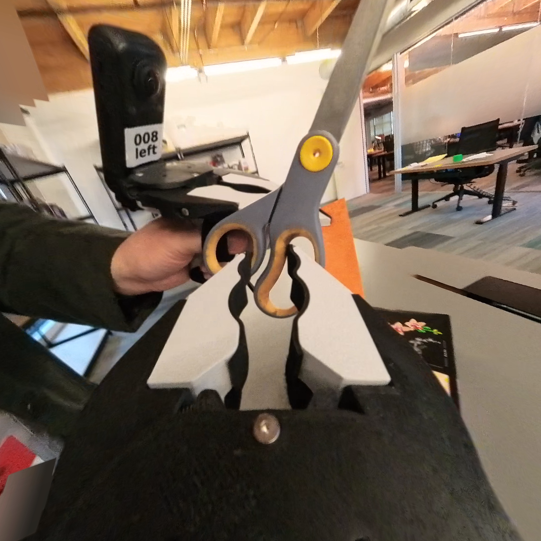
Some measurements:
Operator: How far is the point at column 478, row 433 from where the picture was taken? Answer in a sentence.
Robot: Looking through the camera, the point at column 478, row 433 is about 11.7 inches away.
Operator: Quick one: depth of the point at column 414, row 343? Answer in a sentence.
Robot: The distance from the camera to the point at column 414, row 343 is 14.3 inches.
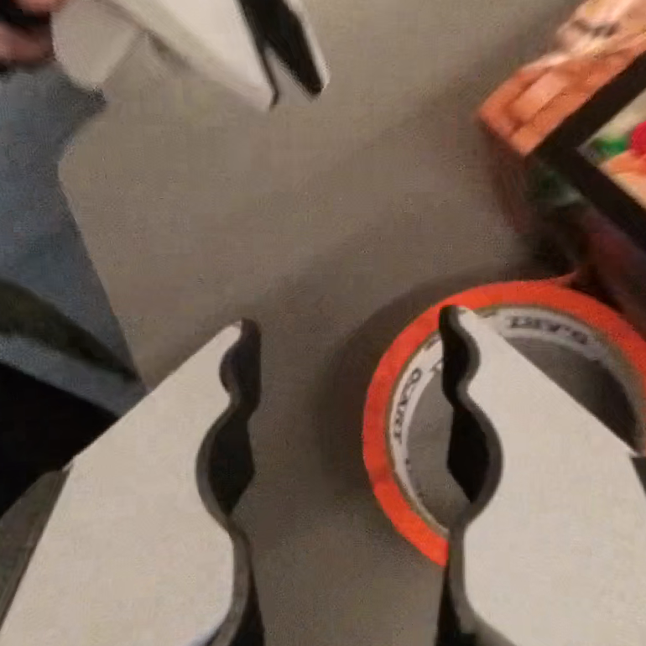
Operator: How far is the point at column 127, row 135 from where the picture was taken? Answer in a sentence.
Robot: Looking through the camera, the point at column 127, row 135 is about 13.6 inches away.
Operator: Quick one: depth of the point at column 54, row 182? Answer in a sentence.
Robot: The distance from the camera to the point at column 54, row 182 is 59.6 inches.
